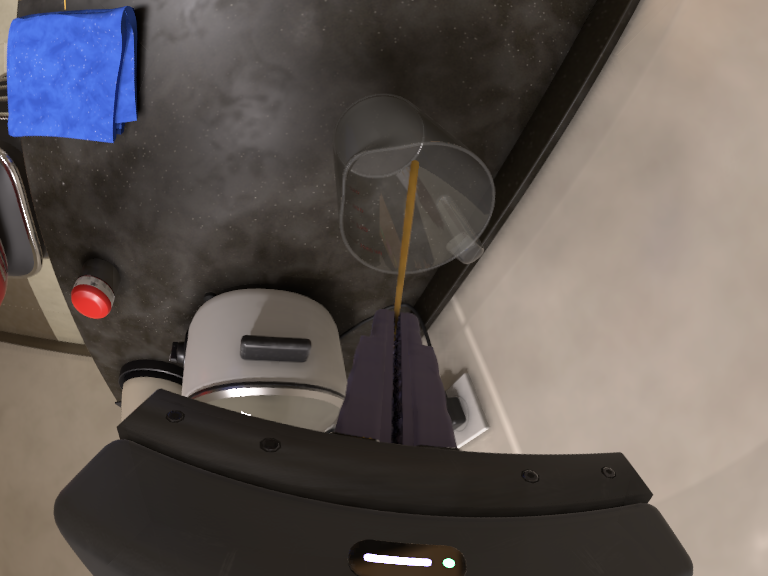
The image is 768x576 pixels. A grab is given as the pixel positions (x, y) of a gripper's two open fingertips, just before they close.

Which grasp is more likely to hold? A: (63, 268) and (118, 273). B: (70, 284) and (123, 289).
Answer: B

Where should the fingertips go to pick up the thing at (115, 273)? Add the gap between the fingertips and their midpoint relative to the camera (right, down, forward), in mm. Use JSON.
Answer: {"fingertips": [[70, 275], [120, 300]], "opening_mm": 81, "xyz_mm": [-379, 0, 344]}

